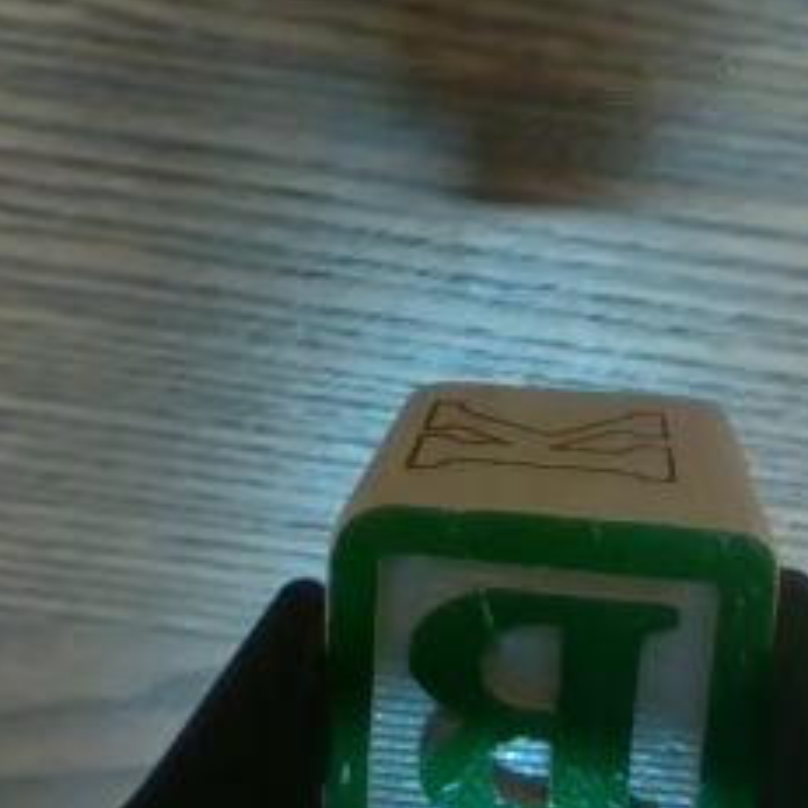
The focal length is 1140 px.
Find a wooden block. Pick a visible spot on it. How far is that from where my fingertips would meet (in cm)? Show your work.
Where the fingertips would meet: at (515, 643), depth ≈ 9.5 cm
Wooden block: at (557, 571), depth ≈ 7.8 cm
Forward = object depth - fingertip depth = 7.8 - 9.5 = -1.7 cm
Right of the fingertips ≈ 0.3 cm
Down from the fingertips ≈ -1.1 cm
Distance = √(forward² + right² + down²) = √((-1.7)² + 0.3² + (-1.1)²) = 2.0 cm
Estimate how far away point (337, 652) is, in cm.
7.9
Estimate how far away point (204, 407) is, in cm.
14.6
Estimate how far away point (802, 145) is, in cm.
13.1
